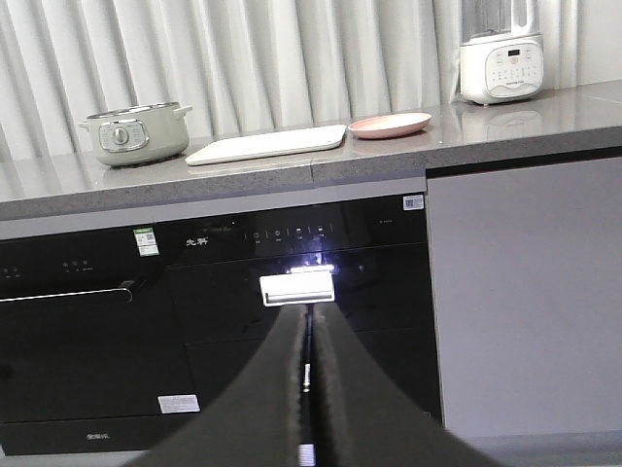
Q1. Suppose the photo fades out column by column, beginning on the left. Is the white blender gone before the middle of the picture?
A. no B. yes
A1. A

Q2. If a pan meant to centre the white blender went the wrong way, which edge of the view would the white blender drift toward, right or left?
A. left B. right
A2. B

